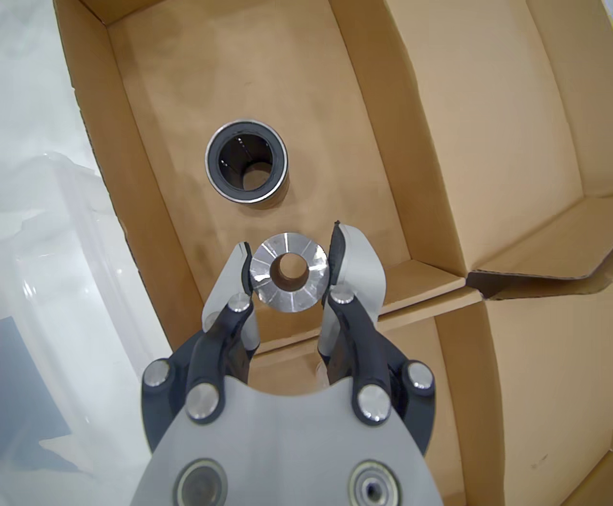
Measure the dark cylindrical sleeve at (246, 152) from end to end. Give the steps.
Actual span ~ 5.1 cm
Edge pixels: (246, 120), (246, 204)
Span in the image = 204 - 120 = 84 px
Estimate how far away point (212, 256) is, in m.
0.212
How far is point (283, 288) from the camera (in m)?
0.101
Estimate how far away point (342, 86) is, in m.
0.197
